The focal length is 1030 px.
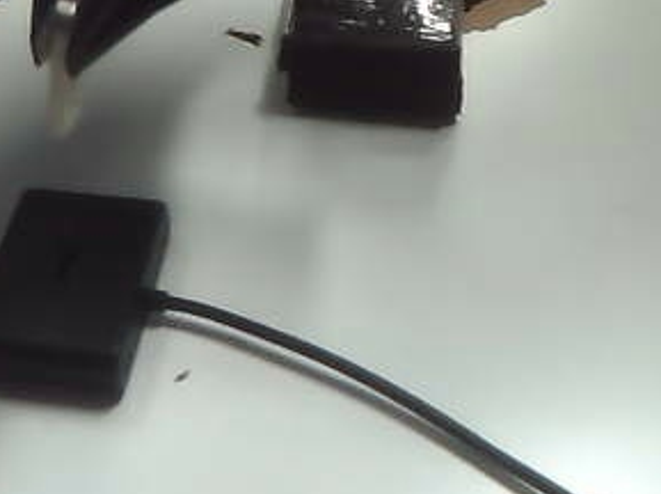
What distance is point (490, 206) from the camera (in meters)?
0.372

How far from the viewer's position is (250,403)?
320mm

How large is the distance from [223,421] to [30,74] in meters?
0.178

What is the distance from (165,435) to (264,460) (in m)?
0.032

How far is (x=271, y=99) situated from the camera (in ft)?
1.333

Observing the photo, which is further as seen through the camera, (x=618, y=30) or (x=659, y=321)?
(x=618, y=30)

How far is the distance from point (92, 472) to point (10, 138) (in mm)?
146

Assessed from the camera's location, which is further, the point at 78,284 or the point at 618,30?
the point at 618,30

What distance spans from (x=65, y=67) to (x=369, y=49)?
0.480 ft

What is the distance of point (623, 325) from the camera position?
0.339 meters

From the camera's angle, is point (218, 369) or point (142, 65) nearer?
point (218, 369)

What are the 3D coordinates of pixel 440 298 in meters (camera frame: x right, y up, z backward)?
(0.036, -0.017, -0.345)

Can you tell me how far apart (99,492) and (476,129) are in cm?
19.5

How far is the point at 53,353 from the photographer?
12.01 inches

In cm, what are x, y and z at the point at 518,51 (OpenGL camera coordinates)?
(7.4, 7.7, -42.7)

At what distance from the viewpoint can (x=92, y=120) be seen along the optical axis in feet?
1.302

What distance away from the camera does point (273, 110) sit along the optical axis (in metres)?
0.402

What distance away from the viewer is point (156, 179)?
0.377 metres

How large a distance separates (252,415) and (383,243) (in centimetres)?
8.0

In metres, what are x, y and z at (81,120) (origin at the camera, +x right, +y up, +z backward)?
(-0.096, 0.049, -0.397)

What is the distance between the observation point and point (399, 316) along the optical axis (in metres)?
0.340
